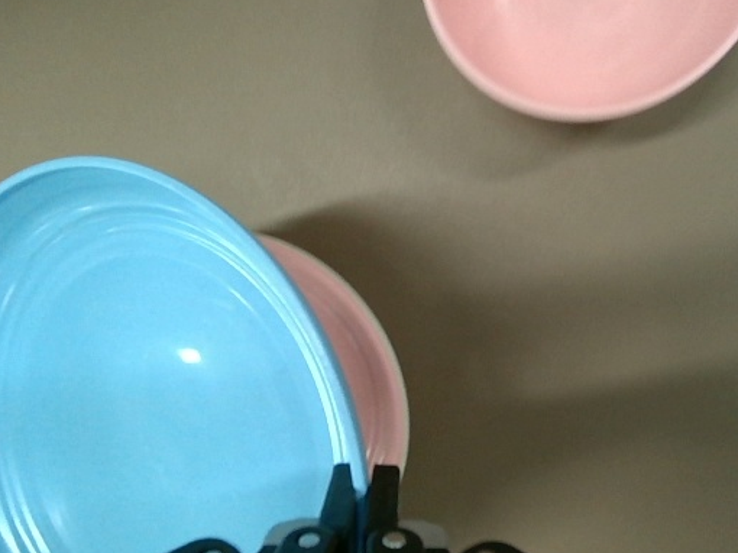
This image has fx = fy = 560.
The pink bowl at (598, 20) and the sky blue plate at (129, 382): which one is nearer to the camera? The sky blue plate is in front.
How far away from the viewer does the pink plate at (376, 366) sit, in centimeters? About 28.4 cm.
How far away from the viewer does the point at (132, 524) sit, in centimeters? It's 17.9 cm away.
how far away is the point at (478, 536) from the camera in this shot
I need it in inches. 11.9 in or so.
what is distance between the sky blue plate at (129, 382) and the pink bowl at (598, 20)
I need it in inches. I get 9.8 in.
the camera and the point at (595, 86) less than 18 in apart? Yes
